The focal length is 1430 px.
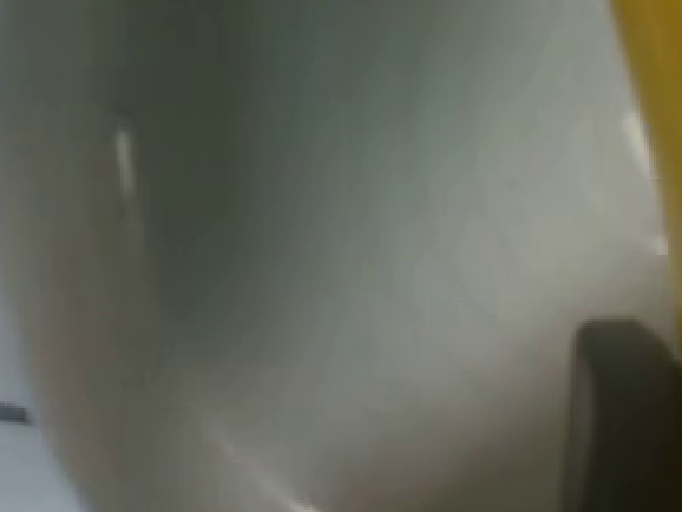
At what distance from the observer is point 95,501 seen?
0.174 meters

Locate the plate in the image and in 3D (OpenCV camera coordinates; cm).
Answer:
[298,93], at (-0.5, -2.0, 17.3)

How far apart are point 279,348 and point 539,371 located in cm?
3.5

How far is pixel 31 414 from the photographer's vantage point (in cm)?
18.7

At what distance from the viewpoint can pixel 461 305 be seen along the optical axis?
18.6 centimetres

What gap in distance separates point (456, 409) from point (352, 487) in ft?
0.057

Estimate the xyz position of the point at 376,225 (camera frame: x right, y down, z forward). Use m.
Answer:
(0.004, -0.004, 0.180)

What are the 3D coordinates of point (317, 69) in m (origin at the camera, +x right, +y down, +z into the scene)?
(-0.003, -0.023, 0.172)

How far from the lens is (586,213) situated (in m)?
0.183

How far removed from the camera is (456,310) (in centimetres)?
18.6

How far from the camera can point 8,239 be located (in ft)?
0.534

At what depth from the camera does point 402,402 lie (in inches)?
7.47

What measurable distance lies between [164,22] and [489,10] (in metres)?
0.039

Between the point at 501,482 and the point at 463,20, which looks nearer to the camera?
the point at 463,20

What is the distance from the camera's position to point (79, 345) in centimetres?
17.5

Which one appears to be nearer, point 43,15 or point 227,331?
point 43,15
